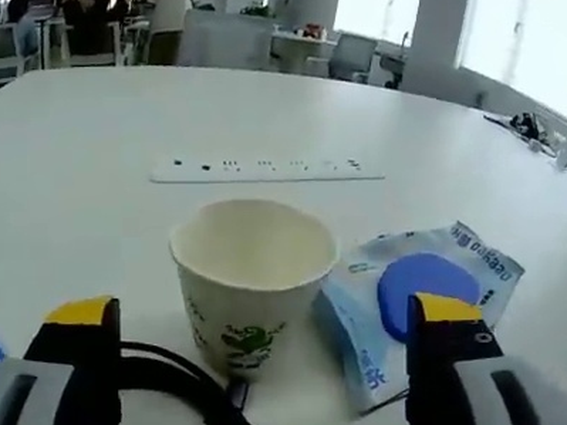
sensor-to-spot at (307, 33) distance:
10ft
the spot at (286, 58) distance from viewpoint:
11ft
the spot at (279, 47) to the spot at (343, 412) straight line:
13ft
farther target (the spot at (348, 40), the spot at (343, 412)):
the spot at (348, 40)
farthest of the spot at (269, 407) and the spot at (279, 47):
the spot at (279, 47)
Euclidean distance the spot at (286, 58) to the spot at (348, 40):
3ft
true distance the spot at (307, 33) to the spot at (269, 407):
12ft
